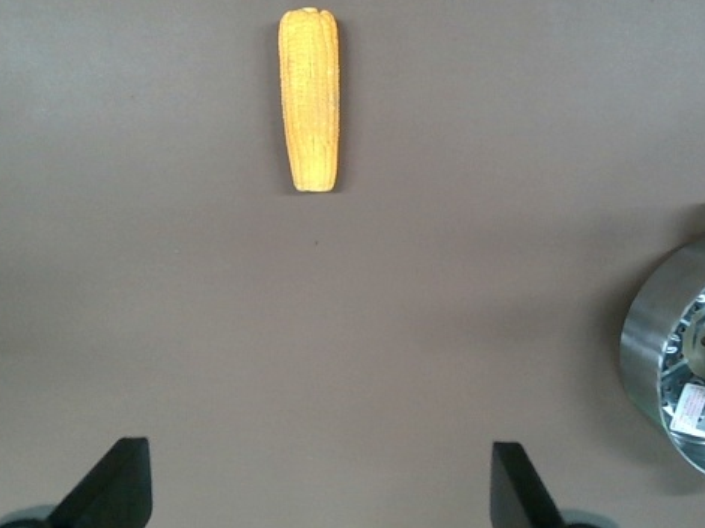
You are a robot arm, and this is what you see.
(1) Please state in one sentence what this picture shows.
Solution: The picture shows a yellow ear of corn and part of a round metal object on a plain grey-brown surface, with two dark gripper fingers at the lower edge.
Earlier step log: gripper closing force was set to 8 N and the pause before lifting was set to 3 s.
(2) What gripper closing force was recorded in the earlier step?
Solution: The recorded gripper closing force was 8 N.
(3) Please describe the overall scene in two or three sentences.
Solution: A yellow ear of corn without its husk lies near the top of a plain grey-brown surface. At the right edge, a shiny, round metal object with a white label inside is partly cut off by the frame. Two dark gripper fingers reach into view from the bottom.
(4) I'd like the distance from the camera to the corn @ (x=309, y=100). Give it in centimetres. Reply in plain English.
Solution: It's about 48.2 centimetres away.
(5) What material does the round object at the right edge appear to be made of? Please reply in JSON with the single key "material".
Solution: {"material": "metal"}
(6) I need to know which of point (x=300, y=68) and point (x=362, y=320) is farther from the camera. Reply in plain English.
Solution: Looks like point (x=362, y=320).
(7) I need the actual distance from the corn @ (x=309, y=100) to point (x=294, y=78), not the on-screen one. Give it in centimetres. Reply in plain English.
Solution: Roughly 2.2 centimetres.
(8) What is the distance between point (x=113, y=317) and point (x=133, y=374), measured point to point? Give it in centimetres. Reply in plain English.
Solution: Close to 6.2 centimetres.
